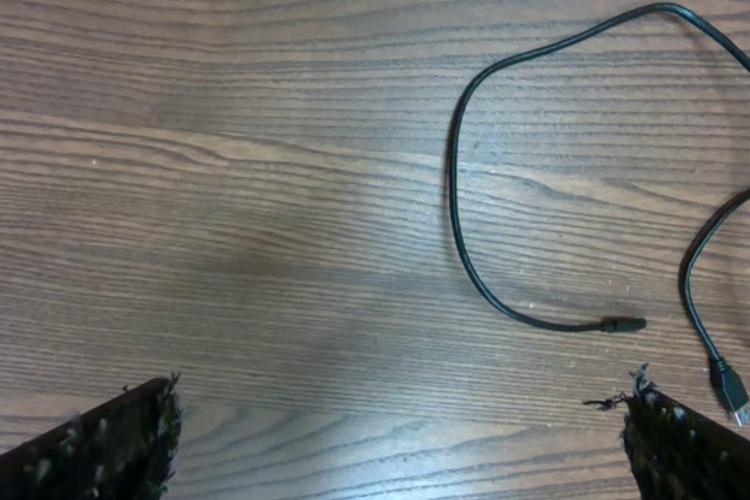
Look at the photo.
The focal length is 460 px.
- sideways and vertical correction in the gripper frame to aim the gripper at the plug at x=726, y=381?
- 21.2 centimetres right, 14.2 centimetres down
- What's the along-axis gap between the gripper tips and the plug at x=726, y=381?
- ~16.2 centimetres
